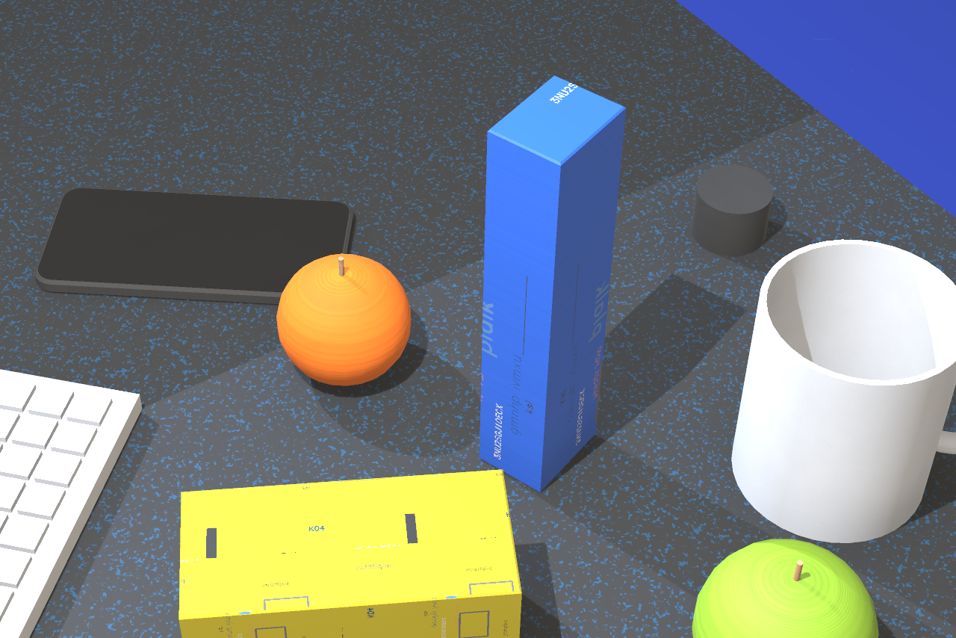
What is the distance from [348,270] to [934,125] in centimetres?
143.0

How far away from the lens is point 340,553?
689 millimetres

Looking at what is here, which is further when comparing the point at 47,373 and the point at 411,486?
the point at 47,373

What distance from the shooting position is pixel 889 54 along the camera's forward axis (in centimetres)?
220.4

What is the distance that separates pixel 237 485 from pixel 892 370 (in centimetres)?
30.7

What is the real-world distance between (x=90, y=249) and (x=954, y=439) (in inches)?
17.30

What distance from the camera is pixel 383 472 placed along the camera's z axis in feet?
2.672

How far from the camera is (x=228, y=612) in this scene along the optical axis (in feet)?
2.191

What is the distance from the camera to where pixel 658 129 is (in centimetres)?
100.1

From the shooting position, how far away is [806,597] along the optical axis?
26.91 inches

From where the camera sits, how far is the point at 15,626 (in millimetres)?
733

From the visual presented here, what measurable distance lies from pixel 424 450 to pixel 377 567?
5.70 inches

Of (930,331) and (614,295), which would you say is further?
(614,295)

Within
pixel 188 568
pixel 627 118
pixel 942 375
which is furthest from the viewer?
pixel 627 118

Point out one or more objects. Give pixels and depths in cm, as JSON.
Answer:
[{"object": "phone", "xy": [187, 243], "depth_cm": 91.3}, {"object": "cap", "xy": [731, 210], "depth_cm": 90.6}]

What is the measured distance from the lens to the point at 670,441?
0.831 m

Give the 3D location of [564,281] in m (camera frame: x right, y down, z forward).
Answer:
(0.035, -0.015, 0.723)

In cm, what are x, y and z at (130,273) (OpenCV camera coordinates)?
(-17.7, -2.3, 89.6)
